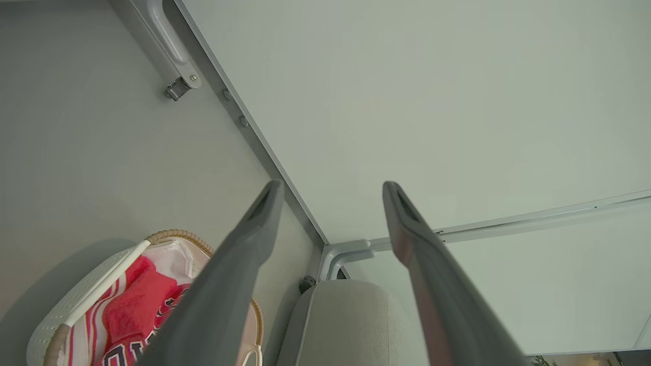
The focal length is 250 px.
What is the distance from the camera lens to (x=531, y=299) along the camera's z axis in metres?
0.965

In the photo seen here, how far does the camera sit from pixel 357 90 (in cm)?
61.7

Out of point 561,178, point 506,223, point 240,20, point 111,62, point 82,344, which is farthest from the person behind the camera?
point 506,223

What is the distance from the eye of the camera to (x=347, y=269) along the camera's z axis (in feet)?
3.456

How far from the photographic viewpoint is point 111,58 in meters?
0.473

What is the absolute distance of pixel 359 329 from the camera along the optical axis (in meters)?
0.588

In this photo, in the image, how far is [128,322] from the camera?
0.263 meters

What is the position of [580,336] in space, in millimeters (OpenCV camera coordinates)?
(1170, 749, 1060)

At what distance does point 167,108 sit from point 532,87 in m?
0.821

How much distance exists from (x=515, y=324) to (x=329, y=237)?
0.951 meters

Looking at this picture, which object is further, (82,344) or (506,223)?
(506,223)

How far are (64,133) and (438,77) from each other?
72.4 cm

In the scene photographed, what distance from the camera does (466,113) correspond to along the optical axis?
0.602 m

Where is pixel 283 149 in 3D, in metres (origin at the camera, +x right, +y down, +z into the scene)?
(-0.131, -0.077, 0.759)

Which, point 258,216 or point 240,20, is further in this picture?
point 240,20

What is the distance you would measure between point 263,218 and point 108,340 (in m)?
0.324

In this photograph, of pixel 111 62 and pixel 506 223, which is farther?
pixel 506 223

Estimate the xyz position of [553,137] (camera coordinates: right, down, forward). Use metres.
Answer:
(0.551, -0.091, 0.585)

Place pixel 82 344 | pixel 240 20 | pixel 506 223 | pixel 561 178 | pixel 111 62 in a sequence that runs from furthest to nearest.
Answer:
pixel 506 223 > pixel 561 178 > pixel 240 20 > pixel 111 62 > pixel 82 344

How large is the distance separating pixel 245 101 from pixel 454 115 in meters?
0.551

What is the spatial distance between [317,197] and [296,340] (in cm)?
41.5

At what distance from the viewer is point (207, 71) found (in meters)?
0.708

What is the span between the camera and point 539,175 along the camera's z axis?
0.655 metres
